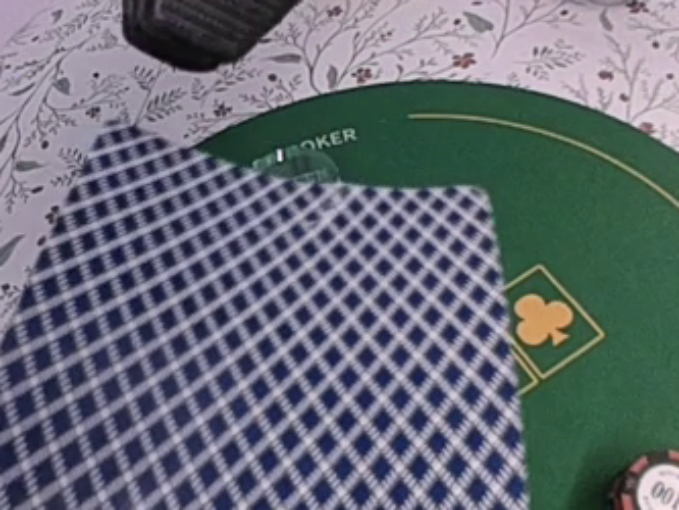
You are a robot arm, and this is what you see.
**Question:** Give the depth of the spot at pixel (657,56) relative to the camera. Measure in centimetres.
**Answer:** ~47.0 centimetres

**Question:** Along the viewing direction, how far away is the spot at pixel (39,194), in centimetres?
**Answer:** ~47.6 centimetres

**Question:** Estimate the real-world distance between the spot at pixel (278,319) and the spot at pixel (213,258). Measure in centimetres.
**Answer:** ~1.3 centimetres

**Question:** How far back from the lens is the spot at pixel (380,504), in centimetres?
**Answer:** ~7.4 centimetres

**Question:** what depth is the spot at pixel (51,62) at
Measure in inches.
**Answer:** ~22.9 inches

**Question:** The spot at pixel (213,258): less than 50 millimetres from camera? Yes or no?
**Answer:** No

